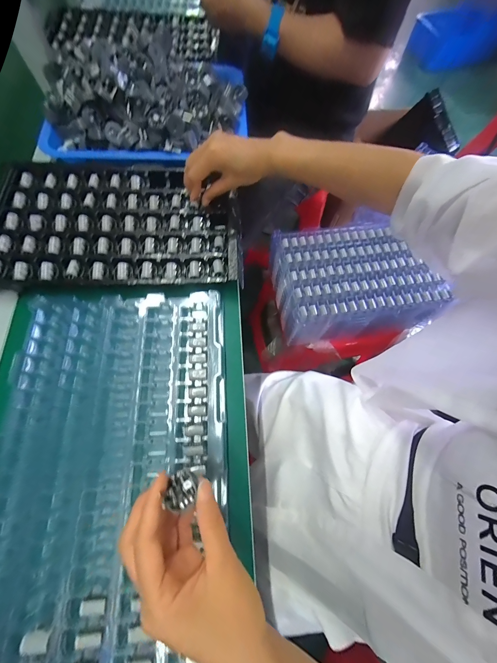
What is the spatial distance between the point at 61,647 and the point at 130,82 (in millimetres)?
663

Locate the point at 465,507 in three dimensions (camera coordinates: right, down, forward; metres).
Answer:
(0.156, 0.126, 0.184)

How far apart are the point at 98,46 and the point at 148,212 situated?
0.288 m

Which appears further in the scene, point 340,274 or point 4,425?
point 340,274

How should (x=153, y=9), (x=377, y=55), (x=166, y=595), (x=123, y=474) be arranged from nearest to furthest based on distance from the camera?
(x=166, y=595), (x=123, y=474), (x=377, y=55), (x=153, y=9)

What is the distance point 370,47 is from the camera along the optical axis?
42.2 cm

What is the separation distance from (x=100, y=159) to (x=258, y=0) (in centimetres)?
37.5

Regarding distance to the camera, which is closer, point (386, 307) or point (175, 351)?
point (175, 351)

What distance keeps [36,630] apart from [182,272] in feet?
1.211

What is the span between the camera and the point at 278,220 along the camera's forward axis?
1.064 metres

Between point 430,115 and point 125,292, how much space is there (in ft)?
3.730

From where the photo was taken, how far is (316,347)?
0.603 m

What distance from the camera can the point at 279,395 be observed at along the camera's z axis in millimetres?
512

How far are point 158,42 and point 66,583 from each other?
0.708 metres

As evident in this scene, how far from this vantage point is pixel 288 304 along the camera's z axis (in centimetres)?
52.2

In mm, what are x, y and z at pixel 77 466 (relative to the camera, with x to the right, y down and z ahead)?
(-177, 140, 266)

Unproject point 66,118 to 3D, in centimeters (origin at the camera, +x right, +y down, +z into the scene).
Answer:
(-29.9, -35.0, 42.1)

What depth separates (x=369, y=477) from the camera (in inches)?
13.14

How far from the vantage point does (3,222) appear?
349mm

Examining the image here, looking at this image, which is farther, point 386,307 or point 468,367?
point 386,307

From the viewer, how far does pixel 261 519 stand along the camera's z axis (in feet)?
1.340

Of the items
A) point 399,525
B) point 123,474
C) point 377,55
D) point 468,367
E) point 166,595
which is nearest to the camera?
point 166,595

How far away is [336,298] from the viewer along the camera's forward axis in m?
0.521
